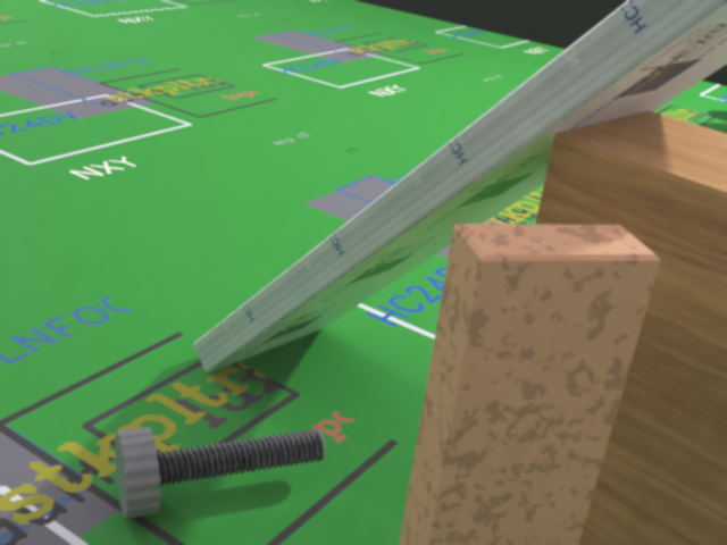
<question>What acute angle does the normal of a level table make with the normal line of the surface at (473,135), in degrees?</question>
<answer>90</answer>
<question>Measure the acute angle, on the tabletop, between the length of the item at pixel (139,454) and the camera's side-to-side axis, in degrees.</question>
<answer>22</answer>
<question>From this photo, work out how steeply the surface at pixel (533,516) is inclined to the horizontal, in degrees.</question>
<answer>90</answer>
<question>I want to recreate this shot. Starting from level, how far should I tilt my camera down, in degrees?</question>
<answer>26</answer>
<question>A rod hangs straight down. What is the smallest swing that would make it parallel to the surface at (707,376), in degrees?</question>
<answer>0</answer>
